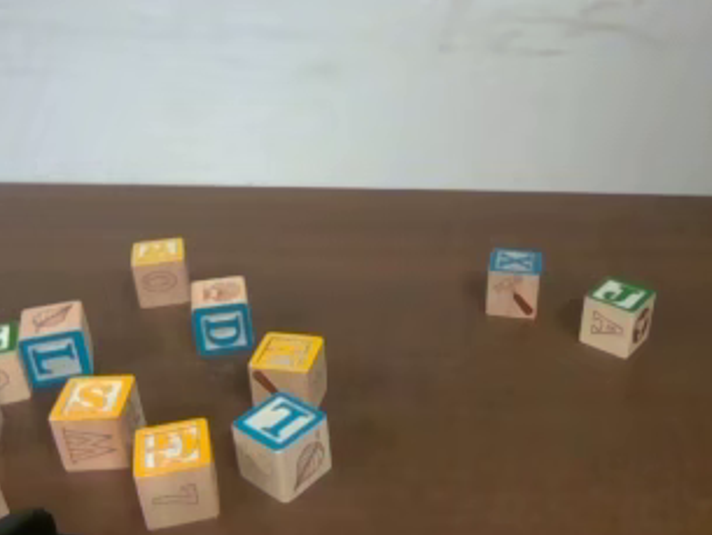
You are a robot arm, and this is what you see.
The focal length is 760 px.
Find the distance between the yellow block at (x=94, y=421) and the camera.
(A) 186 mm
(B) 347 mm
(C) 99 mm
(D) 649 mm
B
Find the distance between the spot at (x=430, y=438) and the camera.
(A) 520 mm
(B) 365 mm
B
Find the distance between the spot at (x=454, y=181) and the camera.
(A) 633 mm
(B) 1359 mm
A
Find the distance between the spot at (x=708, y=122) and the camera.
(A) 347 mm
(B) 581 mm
B
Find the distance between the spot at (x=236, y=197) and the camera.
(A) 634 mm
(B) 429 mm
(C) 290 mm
A
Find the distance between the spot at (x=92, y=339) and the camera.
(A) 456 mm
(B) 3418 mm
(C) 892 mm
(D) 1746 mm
A
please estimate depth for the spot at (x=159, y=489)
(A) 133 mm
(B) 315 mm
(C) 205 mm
B
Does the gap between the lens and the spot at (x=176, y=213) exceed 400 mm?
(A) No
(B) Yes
B
